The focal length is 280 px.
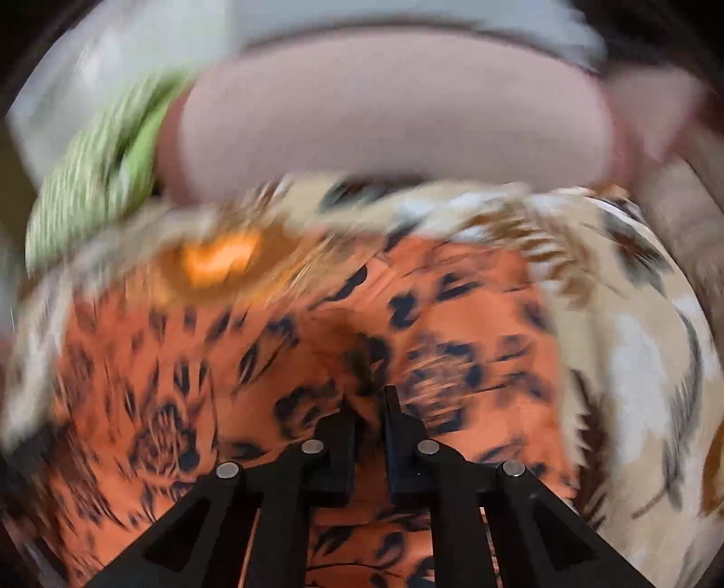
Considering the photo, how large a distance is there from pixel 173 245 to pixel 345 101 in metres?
0.280

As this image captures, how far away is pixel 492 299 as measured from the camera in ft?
0.644

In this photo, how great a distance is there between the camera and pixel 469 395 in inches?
6.34

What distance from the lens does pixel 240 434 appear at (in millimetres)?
155

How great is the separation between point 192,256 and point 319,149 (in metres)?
0.198

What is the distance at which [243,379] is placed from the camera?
17.6 centimetres

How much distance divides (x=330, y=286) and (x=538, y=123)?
0.357 m

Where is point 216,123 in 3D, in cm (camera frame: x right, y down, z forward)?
(-20.4, -26.3, 26.7)

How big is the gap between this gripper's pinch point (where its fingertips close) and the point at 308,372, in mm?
61

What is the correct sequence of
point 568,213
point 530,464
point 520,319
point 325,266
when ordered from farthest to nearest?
point 568,213 → point 325,266 → point 520,319 → point 530,464

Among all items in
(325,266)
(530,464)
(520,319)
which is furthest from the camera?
(325,266)

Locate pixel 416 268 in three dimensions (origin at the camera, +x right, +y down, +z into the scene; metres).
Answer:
(0.040, -0.039, 0.217)

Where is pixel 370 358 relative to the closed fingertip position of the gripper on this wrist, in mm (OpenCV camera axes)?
(2, -10, 49)

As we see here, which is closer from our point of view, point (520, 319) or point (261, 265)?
point (520, 319)

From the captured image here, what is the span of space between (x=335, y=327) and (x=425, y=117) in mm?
277

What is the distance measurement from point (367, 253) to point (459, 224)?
102 mm

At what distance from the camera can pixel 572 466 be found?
13.0 cm

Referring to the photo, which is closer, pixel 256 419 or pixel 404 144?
pixel 256 419

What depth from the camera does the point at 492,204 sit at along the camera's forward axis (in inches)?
10.83

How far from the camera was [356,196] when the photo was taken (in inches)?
11.73

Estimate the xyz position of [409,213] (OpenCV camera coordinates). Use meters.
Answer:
(0.045, -0.108, 0.272)

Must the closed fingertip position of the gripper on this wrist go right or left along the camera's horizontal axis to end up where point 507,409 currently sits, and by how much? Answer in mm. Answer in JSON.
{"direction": "right", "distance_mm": 89}

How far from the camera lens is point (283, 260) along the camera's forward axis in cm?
23.5

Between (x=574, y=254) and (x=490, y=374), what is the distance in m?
0.185

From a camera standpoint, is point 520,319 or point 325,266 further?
point 325,266

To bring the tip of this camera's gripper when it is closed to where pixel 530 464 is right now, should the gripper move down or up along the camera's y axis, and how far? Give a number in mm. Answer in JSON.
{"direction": "down", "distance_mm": 54}

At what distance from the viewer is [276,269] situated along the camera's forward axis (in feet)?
0.755
